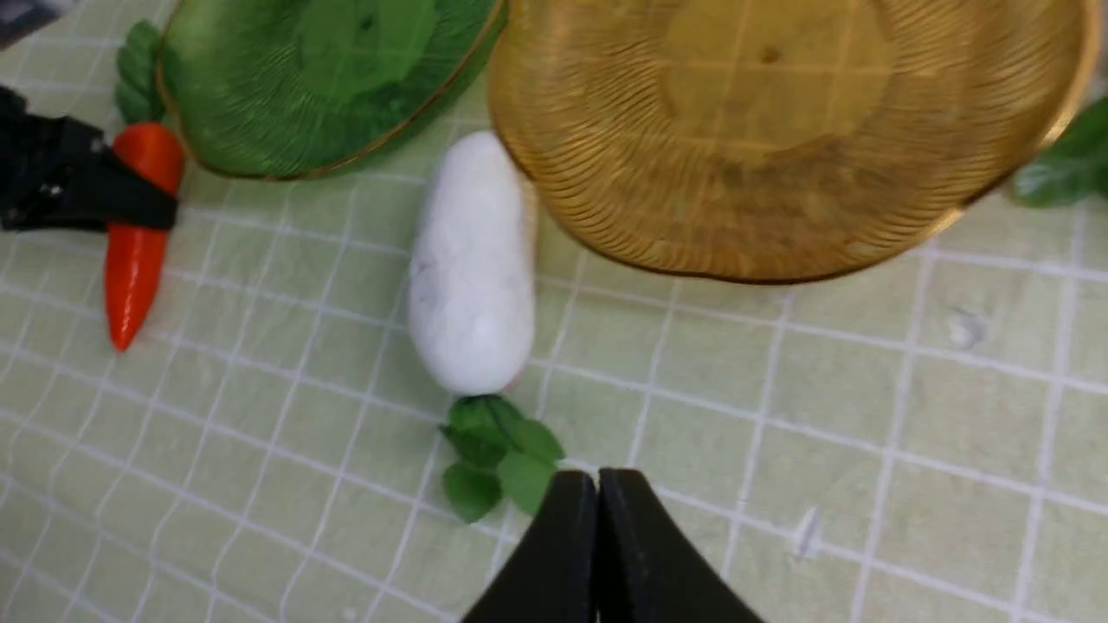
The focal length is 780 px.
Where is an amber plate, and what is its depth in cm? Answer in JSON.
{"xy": [751, 139], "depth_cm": 36.0}
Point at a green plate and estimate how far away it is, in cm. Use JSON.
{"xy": [305, 80], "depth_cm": 48.9}
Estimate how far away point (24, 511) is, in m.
0.489
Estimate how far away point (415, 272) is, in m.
0.348
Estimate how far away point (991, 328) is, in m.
0.304
